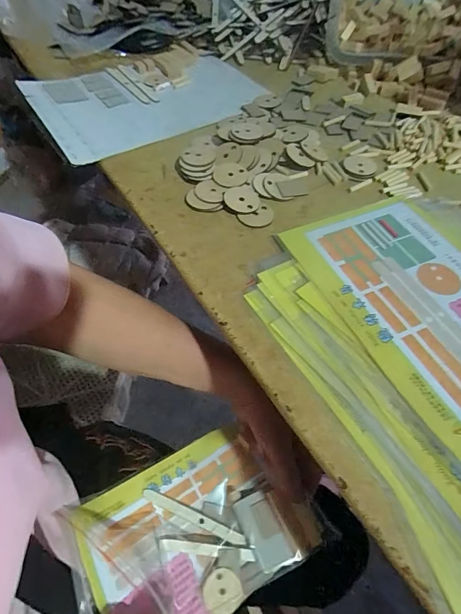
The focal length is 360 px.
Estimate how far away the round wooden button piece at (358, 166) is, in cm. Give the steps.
Endpoints: (342, 161), (376, 171)
Real size ≈ 3.7 cm
Size in pixels = √((376 − 342)² + (171 − 161)²) = 35 px
Distance from the camera = focal length × real size ÷ size in pixels = 360 × 3.7 ÷ 35 = 38.1 cm
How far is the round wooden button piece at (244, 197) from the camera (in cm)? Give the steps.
Endpoints: (223, 200), (260, 200)
Real size ≈ 3.5 cm
Size in pixels = 260 − 223 = 37 px
Distance from the camera = focal length × real size ÷ size in pixels = 360 × 3.5 ÷ 37 = 34.1 cm
